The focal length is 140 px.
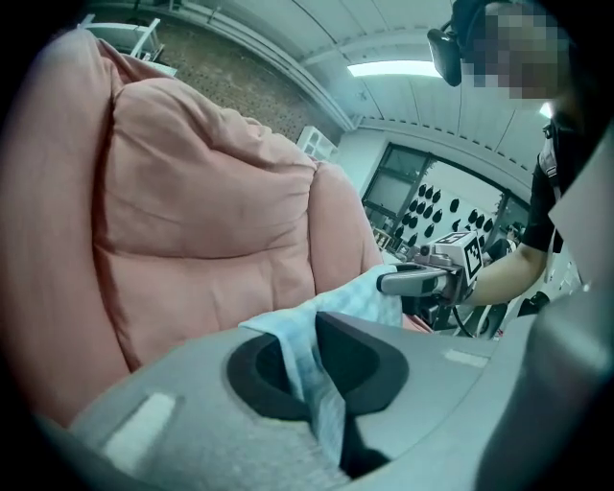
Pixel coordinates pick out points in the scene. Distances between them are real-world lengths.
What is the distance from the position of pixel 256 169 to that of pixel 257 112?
276.6cm

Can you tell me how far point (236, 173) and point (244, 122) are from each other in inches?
2.85

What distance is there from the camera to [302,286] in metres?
0.282

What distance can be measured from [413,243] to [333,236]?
2.911 m

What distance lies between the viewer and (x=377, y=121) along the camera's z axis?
2489 mm

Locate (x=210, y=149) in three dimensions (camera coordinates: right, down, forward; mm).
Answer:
(-106, -98, 122)

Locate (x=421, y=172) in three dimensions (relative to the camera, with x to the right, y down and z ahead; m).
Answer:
(2.249, -1.377, 2.330)

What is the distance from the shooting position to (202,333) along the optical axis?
0.133m

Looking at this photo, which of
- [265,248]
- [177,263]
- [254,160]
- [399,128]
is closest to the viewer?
[177,263]

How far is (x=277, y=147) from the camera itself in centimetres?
19.7

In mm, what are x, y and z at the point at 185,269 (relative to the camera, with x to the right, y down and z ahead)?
(-143, 34, 136)

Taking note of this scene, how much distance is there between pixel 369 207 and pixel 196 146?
3.338 m

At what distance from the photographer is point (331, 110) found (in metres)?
2.412

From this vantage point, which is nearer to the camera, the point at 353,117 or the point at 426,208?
the point at 426,208

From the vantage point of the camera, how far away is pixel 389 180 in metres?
2.761

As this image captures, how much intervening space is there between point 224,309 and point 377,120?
3.950 meters

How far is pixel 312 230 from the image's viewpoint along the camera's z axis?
13.26 inches

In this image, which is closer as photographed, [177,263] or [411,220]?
[177,263]

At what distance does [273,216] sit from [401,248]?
2980mm

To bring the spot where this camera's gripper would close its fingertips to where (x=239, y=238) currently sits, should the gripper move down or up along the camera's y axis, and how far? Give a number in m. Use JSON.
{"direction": "up", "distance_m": 0.056}

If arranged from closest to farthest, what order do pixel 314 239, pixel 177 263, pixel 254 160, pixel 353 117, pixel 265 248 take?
pixel 177 263, pixel 254 160, pixel 265 248, pixel 314 239, pixel 353 117

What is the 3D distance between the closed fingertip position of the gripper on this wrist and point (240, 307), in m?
0.139

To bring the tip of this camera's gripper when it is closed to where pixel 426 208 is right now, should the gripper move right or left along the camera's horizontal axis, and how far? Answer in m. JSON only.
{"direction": "right", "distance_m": 2.238}

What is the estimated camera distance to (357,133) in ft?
9.555

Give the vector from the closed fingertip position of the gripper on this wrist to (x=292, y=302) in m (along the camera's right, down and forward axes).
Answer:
(-0.041, 0.064, 0.150)

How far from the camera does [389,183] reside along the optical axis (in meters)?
2.772
